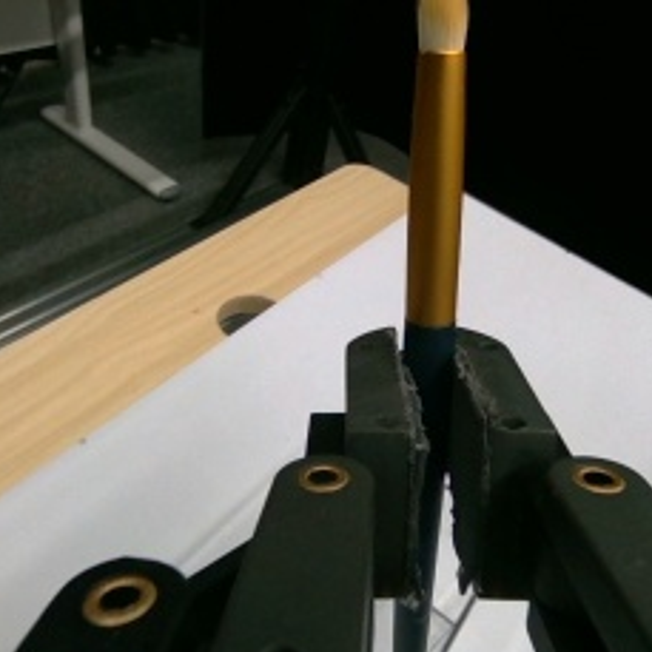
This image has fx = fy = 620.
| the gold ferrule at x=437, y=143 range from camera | 0.09 meters |
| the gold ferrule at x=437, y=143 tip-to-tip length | 0.04 meters |
